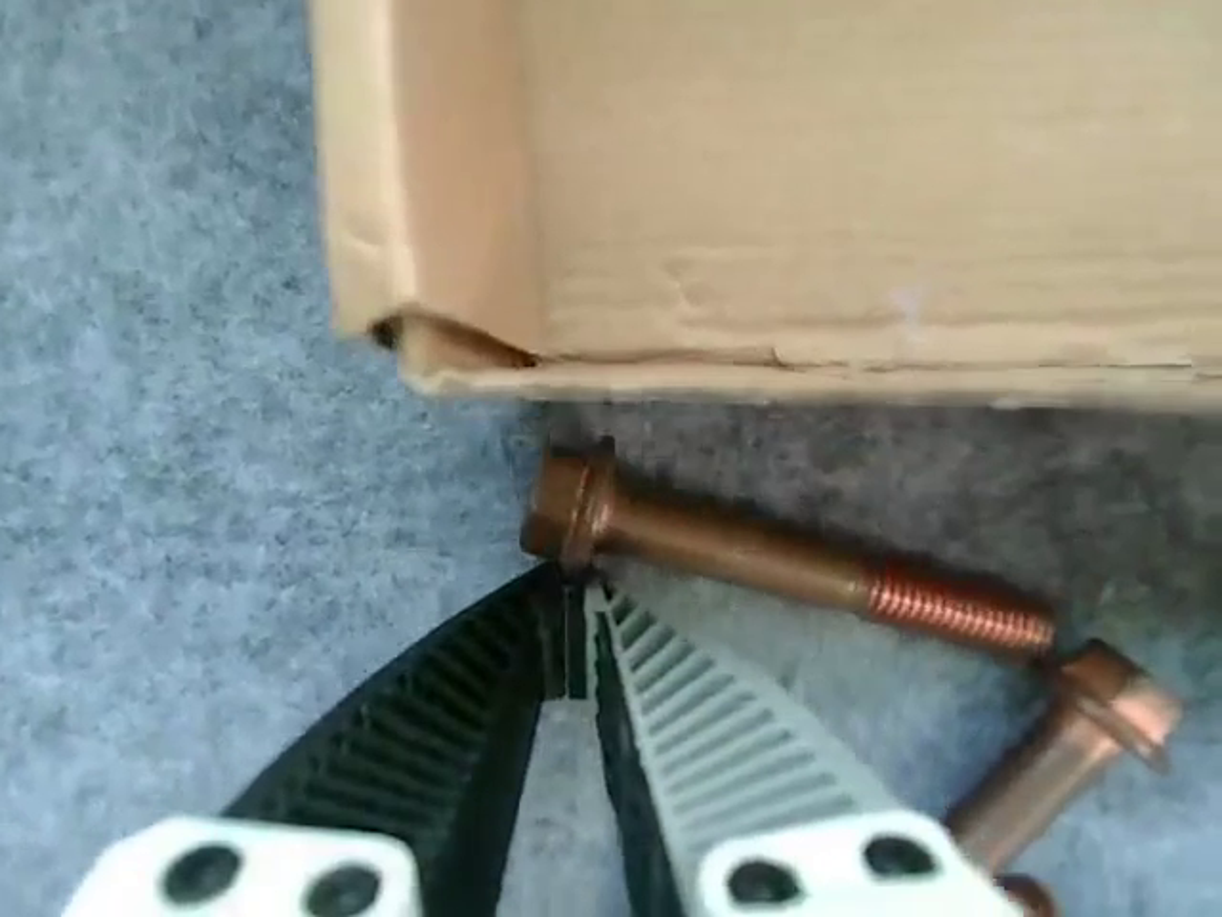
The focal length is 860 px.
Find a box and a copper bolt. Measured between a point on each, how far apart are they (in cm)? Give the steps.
Box: pixel (732, 199), depth ~ 11.8 cm
Copper bolt: pixel (587, 511), depth ~ 11.7 cm
Gap across the image ~ 4.7 cm
Depth gap = 11.8 - 11.7 = 0.1 cm
Straight-line distance = sqrt(gap across the image**2 + depth gap**2) = sqrt(4.7**2 + 0.1**2) = 4.7 cm
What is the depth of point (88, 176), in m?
0.12
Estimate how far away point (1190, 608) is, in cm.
12.3
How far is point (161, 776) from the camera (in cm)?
12.6
